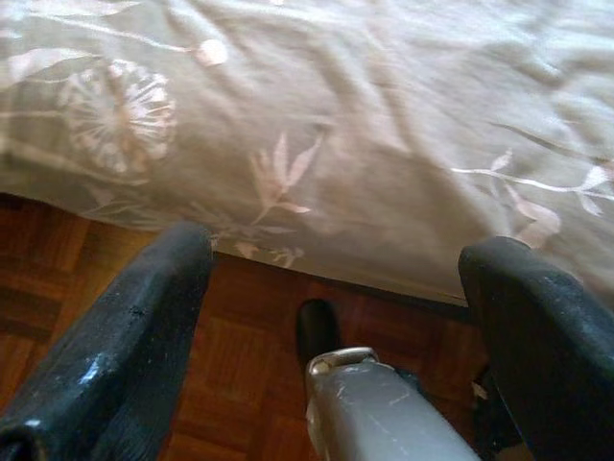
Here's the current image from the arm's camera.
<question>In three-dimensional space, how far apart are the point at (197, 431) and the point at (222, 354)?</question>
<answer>About 14.1 centimetres, straight-line.</answer>
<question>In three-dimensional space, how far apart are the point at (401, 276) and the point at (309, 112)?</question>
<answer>About 13.8 centimetres, straight-line.</answer>
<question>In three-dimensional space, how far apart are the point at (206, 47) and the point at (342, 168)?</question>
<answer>About 12.5 centimetres, straight-line.</answer>
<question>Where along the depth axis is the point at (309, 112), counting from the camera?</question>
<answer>It's 26.0 centimetres away.</answer>
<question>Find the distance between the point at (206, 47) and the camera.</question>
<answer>It's 26.4 centimetres away.</answer>
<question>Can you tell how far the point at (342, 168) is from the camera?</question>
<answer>The depth is 26.1 centimetres.</answer>
